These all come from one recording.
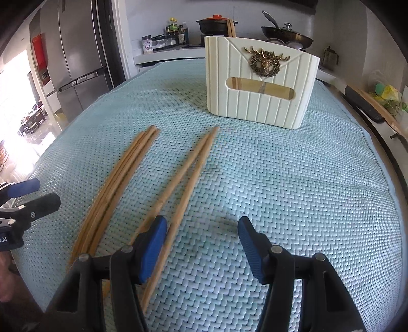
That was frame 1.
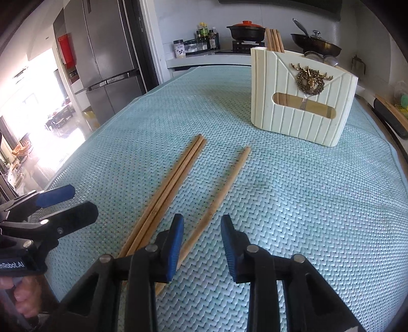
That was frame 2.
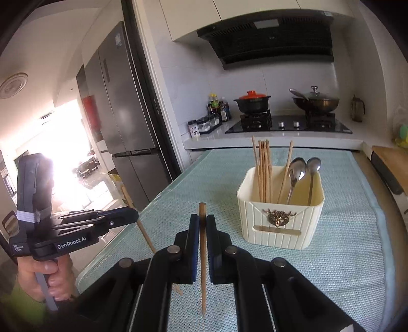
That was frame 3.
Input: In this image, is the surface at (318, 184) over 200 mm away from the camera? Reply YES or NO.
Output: YES
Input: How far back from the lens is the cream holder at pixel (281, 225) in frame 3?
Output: 240 mm
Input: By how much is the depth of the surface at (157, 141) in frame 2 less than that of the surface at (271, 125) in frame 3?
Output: 574 mm
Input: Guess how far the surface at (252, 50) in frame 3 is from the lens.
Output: 782 mm
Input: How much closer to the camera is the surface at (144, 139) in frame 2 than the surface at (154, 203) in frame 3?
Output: 293 mm
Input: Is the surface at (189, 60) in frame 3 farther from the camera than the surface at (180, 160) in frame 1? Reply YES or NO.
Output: YES
